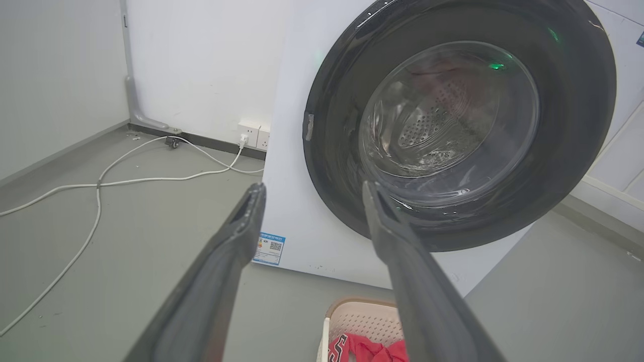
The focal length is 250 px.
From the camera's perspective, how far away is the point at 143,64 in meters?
1.003

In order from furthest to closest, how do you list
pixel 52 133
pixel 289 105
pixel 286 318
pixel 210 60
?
pixel 210 60 → pixel 52 133 → pixel 286 318 → pixel 289 105

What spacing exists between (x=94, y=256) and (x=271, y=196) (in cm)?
51.2

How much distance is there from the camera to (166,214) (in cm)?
79.0

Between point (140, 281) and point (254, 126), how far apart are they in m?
0.736

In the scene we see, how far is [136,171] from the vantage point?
0.930 metres

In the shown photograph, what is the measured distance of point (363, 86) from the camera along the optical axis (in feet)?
1.297

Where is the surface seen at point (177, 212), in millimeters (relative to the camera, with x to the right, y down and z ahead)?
(-474, 130, 808)

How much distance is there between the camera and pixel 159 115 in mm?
1124

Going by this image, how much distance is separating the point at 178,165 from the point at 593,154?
1232mm

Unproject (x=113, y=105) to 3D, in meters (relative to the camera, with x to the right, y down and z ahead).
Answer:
(-0.848, -0.276, 0.981)

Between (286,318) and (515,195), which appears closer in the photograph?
(515,195)

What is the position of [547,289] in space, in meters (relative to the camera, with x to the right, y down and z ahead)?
(0.828, 0.428, 0.857)

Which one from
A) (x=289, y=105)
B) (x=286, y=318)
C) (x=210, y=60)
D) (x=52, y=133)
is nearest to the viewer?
(x=289, y=105)

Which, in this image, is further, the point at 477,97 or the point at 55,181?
the point at 55,181

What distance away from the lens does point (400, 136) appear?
0.490 metres

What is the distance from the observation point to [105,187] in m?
0.825

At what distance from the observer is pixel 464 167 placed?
505mm

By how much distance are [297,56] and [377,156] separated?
24.1 cm

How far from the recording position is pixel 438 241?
52.2 cm

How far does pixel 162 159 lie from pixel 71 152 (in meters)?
0.328

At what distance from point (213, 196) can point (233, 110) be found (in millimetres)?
415

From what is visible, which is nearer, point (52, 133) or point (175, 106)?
point (52, 133)
